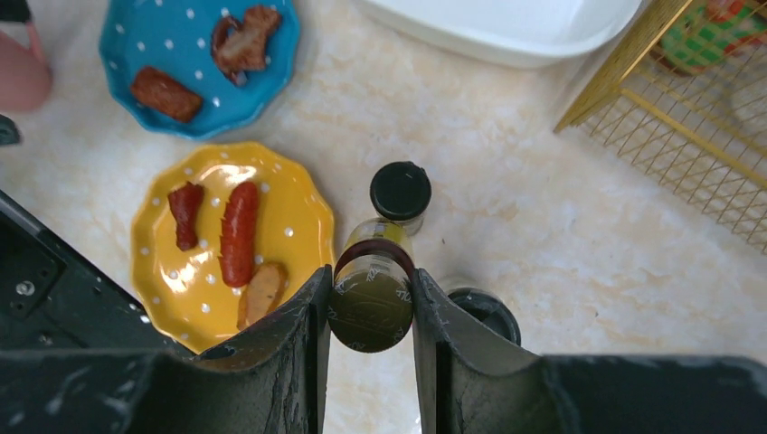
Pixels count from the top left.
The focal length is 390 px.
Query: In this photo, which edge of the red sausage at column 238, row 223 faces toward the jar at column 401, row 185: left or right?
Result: Right
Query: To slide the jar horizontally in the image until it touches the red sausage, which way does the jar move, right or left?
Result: Left
